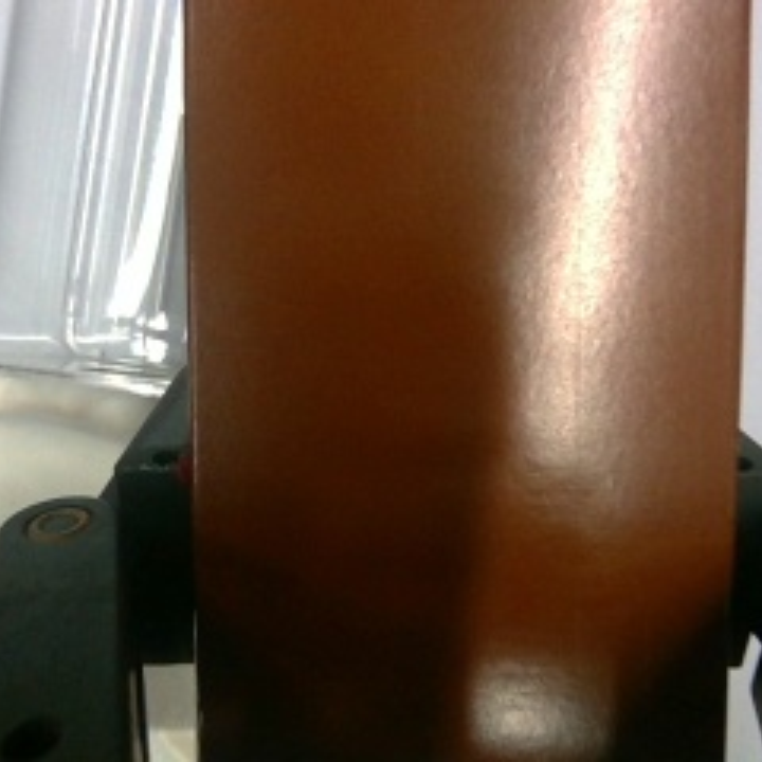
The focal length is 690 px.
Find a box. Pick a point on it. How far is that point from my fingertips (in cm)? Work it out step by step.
Where the fingertips would meet: at (414, 427), depth ≈ 11.4 cm
Box: at (461, 382), depth ≈ 6.9 cm
Forward = object depth − fingertip depth = 6.9 − 11.4 = -4.5 cm
Right of the fingertips ≈ 0.1 cm
Down from the fingertips ≈ -0.7 cm
Distance = √(forward² + right² + down²) = √((-4.5)² + 0.1² + (-0.7)²) = 4.6 cm
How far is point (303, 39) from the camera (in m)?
0.066
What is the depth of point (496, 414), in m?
0.069
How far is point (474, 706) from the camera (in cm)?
7.1
